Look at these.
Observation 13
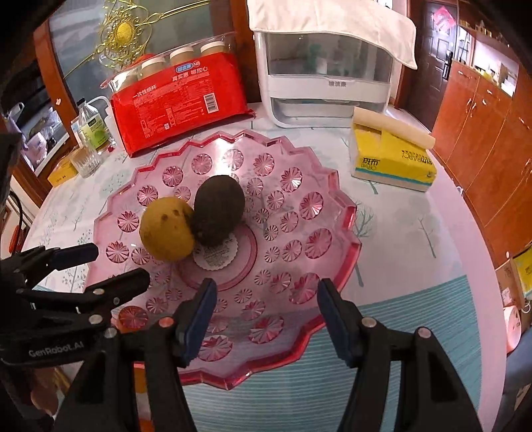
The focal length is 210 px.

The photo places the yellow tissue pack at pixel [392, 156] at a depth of 0.227m.
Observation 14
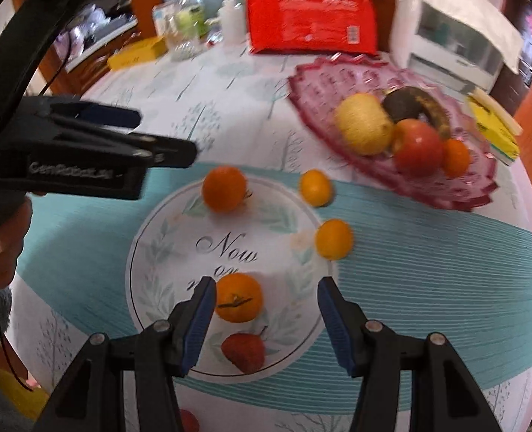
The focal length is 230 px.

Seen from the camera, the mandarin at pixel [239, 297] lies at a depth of 0.154m.
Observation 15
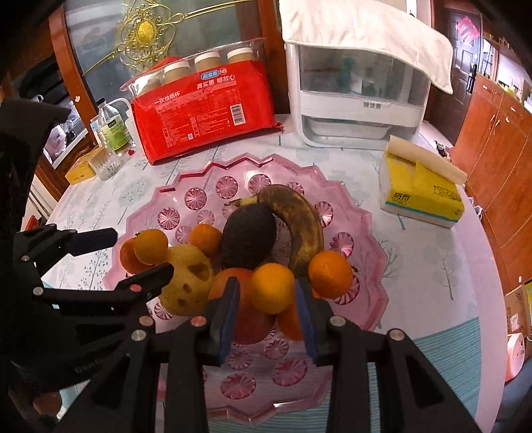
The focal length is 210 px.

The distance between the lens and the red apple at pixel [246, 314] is 0.142m.
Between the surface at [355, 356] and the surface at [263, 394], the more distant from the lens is the surface at [263, 394].
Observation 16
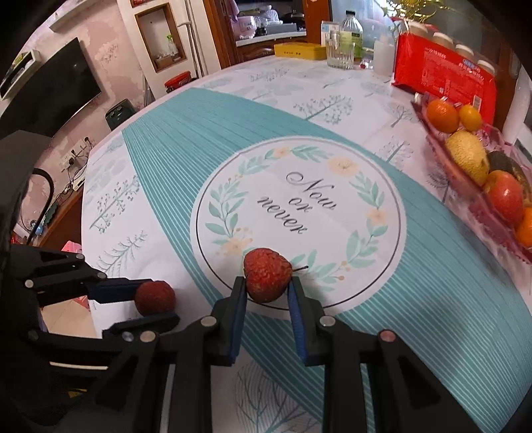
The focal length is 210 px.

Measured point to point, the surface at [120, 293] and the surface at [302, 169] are 0.201m apart.
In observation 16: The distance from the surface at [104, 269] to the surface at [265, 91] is 0.393m.
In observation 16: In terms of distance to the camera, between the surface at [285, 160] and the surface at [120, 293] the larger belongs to the surface at [285, 160].
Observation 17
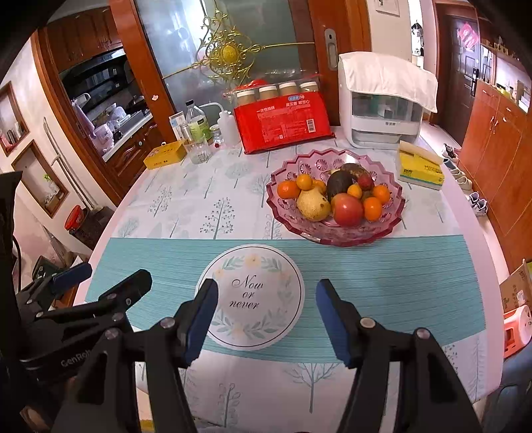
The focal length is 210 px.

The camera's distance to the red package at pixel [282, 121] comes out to 0.548m.
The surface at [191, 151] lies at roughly 0.620m from the camera.
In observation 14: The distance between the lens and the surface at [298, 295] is 0.185m.
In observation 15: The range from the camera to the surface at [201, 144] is 0.370m.
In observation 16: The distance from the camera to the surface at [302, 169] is 0.202m.
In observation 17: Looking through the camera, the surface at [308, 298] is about 0.324m away.
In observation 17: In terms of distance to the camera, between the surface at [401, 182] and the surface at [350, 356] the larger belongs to the surface at [401, 182].
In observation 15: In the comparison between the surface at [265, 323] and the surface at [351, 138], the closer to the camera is the surface at [265, 323].
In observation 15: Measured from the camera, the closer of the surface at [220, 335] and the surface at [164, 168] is the surface at [220, 335].
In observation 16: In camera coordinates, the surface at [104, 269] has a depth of 0.173m.
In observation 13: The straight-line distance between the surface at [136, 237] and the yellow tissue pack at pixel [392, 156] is 0.348m.
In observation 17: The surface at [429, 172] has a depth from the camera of 0.379m.
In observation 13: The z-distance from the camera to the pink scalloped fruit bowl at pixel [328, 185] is 0.185m.
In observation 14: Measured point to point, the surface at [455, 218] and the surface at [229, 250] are 0.268m apart.
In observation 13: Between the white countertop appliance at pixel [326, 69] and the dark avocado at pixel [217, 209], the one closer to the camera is the dark avocado.
